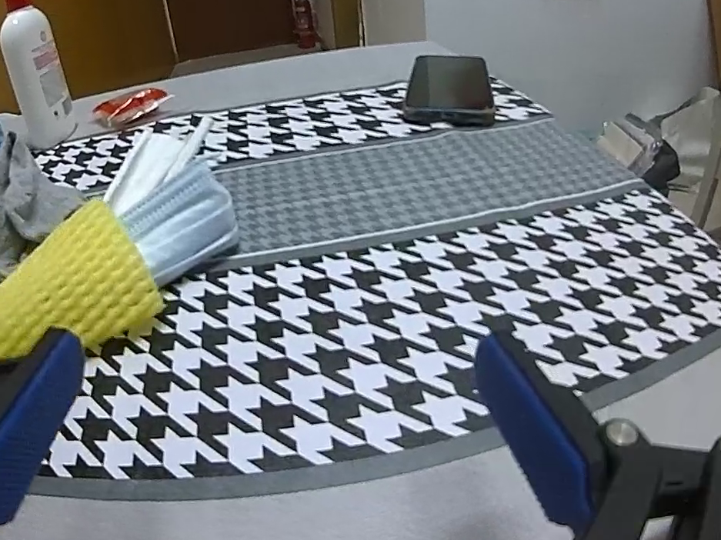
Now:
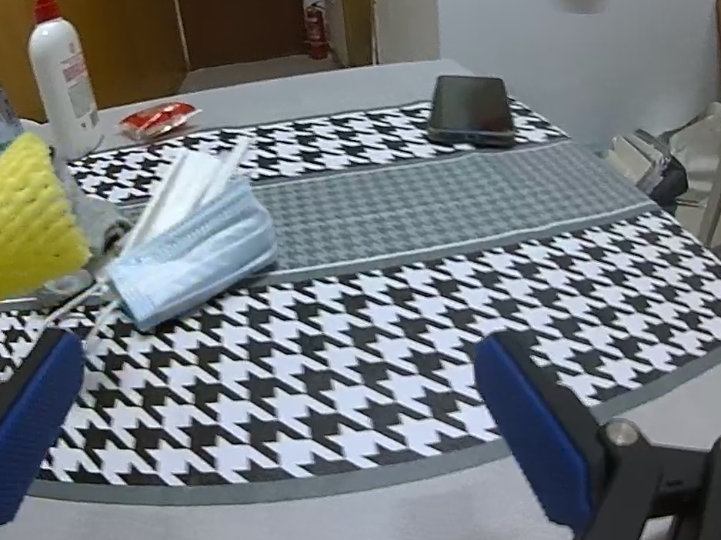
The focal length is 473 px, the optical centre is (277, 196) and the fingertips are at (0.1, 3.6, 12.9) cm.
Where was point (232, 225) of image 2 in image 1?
[190, 207]
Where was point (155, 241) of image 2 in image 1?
[111, 226]
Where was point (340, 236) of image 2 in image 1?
[306, 218]
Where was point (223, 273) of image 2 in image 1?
[180, 257]
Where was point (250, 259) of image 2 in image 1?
[208, 242]
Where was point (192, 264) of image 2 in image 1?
[149, 247]
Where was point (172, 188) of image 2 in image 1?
[133, 171]
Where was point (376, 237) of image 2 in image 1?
[343, 218]
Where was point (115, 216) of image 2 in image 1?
[77, 202]
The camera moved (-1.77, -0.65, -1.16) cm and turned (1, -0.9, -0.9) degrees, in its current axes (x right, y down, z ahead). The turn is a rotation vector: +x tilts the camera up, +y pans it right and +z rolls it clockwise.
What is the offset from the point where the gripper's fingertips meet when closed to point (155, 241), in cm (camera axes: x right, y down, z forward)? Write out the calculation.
Same point in image 1: (111, 226)
Lens distortion: too large to triangulate
Estimated depth ~ 24.9 cm
Right of the camera ~ -6.6 cm
Down from the camera ~ 2.4 cm
Offset = (right, down, depth) - fingertips = (-6.6, 2.4, 24.9) - (0.1, 3.6, 12.9) = (-6.7, -1.2, 12.0) cm
If I closed now, would that point be between the fingertips? no
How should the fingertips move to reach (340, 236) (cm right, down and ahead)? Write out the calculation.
Same point in image 1: (306, 218)
Lens distortion: small
Corrected for the turn = (306, 218) rotated by (-1, 0.9, 0.9) degrees = (313, 227)
Parallax in x = 313 - 340 = -27 px
Pixels from centre = 313 - 277 = 36 px
Depth = (focal length * move right - pixels from centre * move ahead) / parallax = (473 * (-1.77) - 36 * (-1.16)) / (-27) = (-837.21 - (-41.76)) / (-27) = -795.45 / (-27) = 29.5 cm
Right of the camera = (x - centre x) * depth / focal length = (340 - 277) * 29.5 / 473 = 3.9 cm
Down from the camera = (y - centre y) * depth / focal length = (236 - 196) * 29.5 / 473 = 2.5 cm
Offset = (right, down, depth) - fingertips = (3.9, 2.5, 29.5) - (0.1, 3.6, 12.9) = (3.8, -1.1, 16.6) cm
If I closed now, would that point be between the fingertips? no
